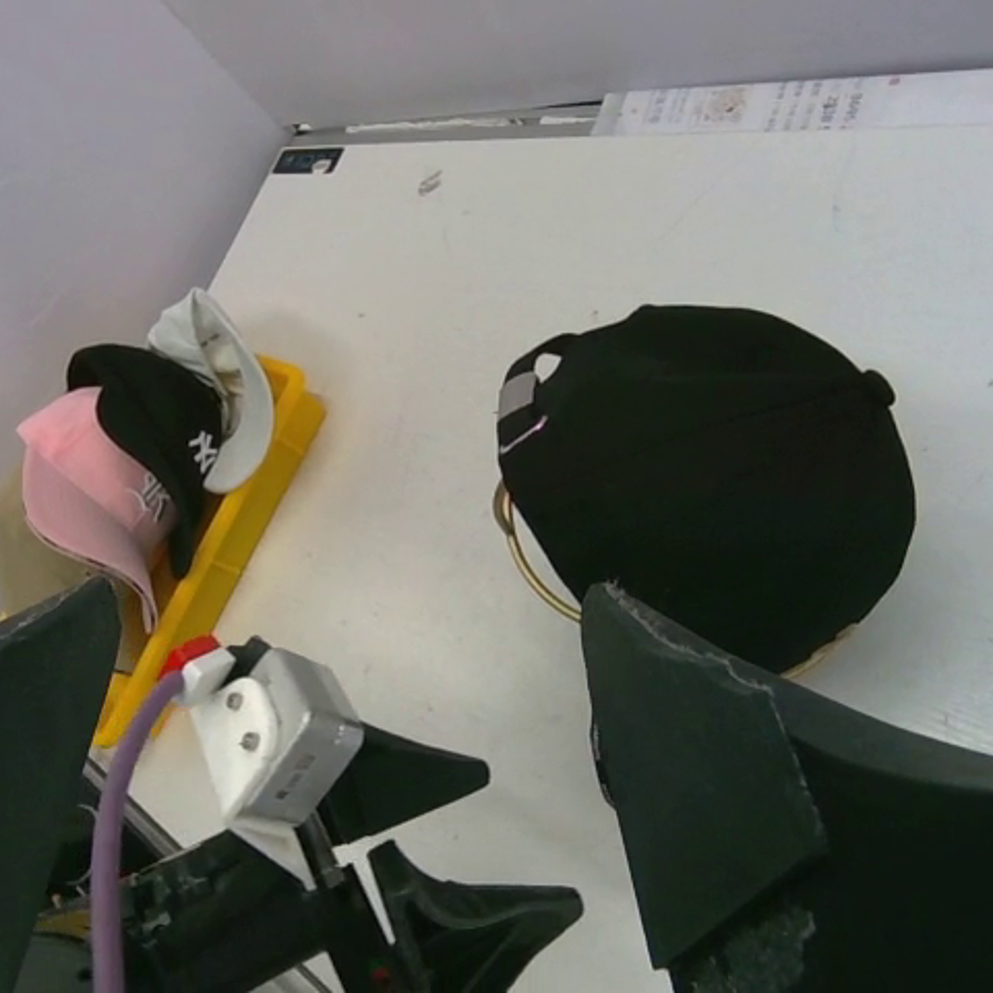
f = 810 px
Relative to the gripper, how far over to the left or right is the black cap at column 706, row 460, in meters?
That's 0.126 meters to the right.
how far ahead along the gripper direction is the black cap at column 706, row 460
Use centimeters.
Something like 12.3 centimeters.
